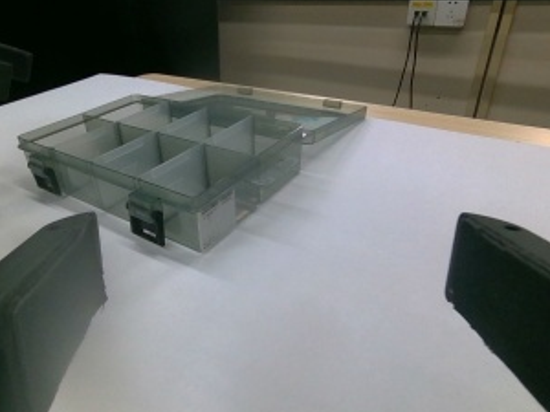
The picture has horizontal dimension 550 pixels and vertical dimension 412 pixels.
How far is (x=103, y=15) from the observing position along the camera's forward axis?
0.963 meters

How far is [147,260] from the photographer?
238 millimetres

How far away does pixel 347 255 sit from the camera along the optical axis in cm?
24.1

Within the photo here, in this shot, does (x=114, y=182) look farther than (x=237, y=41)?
No

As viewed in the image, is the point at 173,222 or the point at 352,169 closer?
the point at 173,222

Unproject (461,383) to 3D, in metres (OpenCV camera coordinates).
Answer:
(0.076, 0.073, 0.171)

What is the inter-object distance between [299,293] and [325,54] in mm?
1481

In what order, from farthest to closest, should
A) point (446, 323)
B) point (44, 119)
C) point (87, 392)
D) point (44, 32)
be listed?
point (44, 32), point (44, 119), point (446, 323), point (87, 392)

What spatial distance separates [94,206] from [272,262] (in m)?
0.145

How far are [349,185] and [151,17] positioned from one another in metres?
1.037

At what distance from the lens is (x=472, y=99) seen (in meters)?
1.413

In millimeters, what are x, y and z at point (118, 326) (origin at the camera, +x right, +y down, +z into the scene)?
(-79, 61, 195)

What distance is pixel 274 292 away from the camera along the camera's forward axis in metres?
0.216

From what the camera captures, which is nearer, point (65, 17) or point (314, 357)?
point (314, 357)

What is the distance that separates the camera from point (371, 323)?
0.648ft

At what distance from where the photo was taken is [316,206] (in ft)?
0.937

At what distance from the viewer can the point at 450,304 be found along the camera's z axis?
207 mm

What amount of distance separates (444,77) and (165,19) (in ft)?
3.094

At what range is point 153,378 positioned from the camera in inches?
6.74

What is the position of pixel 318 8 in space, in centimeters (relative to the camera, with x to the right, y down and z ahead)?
(15.5, -72.5, 147.1)

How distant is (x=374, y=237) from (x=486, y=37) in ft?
4.360

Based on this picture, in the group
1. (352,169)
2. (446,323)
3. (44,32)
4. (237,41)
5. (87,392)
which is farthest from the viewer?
(237,41)

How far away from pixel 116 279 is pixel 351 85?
58.16 inches
